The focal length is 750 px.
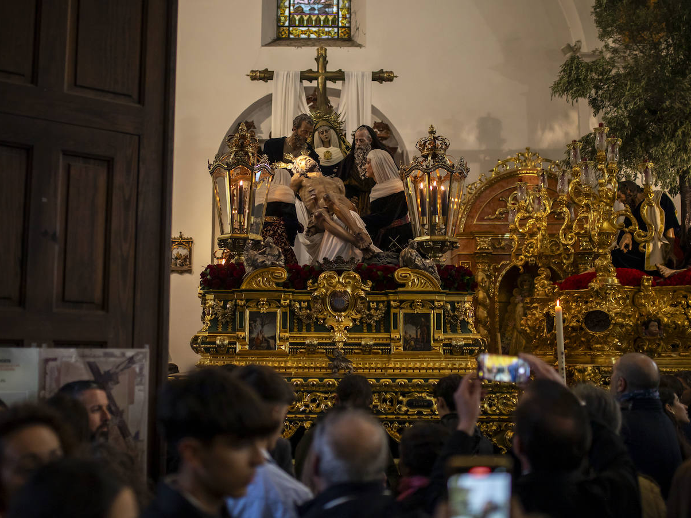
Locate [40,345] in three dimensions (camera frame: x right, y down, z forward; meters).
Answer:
(-1.24, 0.35, 3.02)

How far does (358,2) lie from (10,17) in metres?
12.6

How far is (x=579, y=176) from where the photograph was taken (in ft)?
25.6

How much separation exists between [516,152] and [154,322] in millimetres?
11910

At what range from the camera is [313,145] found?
451 inches

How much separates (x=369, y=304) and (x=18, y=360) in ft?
12.2

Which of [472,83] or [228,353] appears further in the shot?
[472,83]

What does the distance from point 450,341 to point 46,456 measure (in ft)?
15.5

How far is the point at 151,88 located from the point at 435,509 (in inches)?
87.9

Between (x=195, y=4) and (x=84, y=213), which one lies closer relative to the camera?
(x=84, y=213)

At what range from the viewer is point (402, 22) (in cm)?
1467

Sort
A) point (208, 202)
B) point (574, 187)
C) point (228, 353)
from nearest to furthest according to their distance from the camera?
point (228, 353)
point (574, 187)
point (208, 202)

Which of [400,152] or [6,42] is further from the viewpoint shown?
[400,152]

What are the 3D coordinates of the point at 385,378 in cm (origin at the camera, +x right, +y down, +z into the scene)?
(32, 96, 601)

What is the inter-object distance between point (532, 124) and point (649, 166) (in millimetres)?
7133

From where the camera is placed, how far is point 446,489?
2.43m

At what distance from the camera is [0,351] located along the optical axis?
2891 mm

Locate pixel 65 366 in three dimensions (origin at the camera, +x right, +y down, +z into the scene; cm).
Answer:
(-114, 44, 303)

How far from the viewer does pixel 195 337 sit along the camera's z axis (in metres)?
6.18

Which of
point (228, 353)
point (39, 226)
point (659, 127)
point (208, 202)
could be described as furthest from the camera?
point (208, 202)

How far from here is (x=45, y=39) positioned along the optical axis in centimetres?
316

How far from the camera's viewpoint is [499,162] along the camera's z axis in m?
12.2

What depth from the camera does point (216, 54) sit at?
1429 cm
